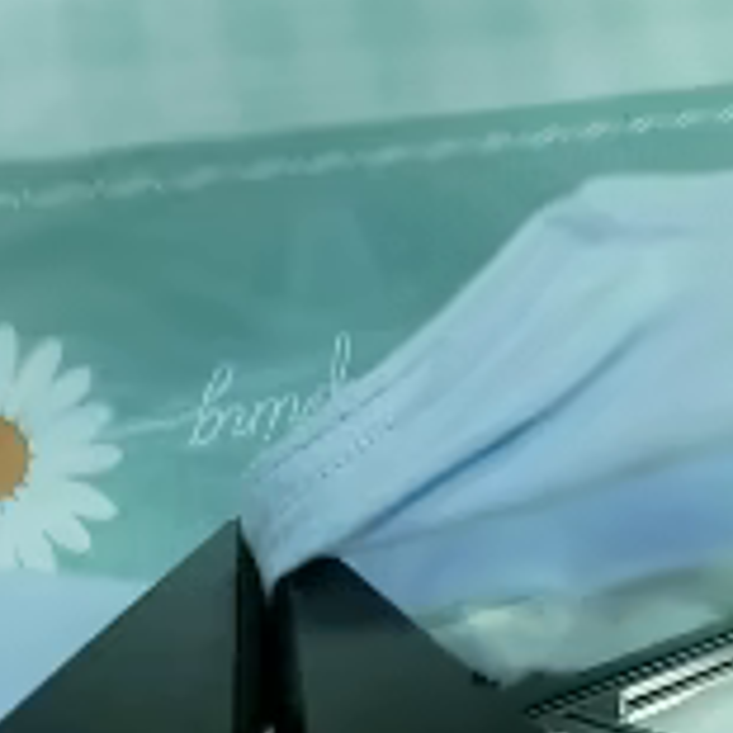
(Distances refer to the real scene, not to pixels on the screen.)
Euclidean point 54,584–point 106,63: 24.1 centimeters.
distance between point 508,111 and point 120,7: 21.7 centimeters.
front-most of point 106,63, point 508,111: Point 106,63.
